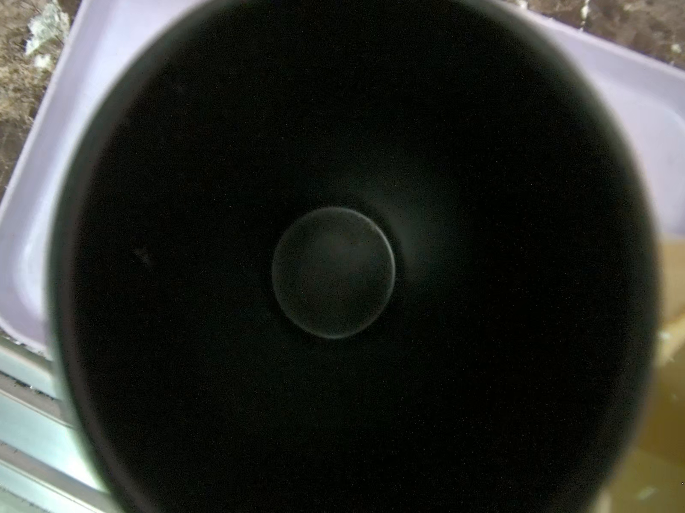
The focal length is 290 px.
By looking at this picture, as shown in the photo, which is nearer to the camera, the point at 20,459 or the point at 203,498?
the point at 203,498

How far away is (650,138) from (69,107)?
287mm

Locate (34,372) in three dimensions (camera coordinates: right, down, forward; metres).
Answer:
(-0.160, 0.056, 0.136)

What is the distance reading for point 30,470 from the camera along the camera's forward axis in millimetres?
134

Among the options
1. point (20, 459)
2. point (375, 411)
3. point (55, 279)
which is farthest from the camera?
point (20, 459)

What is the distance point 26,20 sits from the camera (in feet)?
0.46

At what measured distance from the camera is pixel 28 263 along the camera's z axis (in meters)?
0.13

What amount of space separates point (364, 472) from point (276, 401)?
0.03 m

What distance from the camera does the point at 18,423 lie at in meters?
0.14

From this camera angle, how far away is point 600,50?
14.3 cm

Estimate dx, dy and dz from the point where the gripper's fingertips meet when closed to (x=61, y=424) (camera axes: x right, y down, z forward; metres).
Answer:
(-0.136, 0.031, 0.043)

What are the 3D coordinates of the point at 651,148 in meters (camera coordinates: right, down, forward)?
(0.148, -0.049, 0.153)

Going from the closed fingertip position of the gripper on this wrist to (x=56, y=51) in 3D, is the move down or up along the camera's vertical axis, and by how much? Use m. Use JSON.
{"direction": "up", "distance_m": 0.152}

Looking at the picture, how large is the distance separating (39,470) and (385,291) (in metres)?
0.20

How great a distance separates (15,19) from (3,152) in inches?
2.66

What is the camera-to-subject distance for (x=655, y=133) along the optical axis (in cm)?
15.3

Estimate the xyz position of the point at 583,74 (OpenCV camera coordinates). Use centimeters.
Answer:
(11.6, -8.3, 15.1)

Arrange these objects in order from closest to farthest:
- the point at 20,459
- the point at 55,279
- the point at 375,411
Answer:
the point at 55,279 < the point at 375,411 < the point at 20,459

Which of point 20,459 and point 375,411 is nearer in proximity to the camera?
point 375,411

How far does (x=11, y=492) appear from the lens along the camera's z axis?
0.434ft

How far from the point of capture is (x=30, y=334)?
0.416 ft

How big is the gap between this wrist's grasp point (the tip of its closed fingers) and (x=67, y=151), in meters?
0.17

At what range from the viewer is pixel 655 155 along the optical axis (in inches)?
6.02

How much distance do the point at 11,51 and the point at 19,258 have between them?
105 millimetres

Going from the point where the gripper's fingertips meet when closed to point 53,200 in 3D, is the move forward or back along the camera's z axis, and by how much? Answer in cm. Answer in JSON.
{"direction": "forward", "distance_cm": 4.1}

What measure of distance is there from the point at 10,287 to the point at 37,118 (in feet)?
0.26
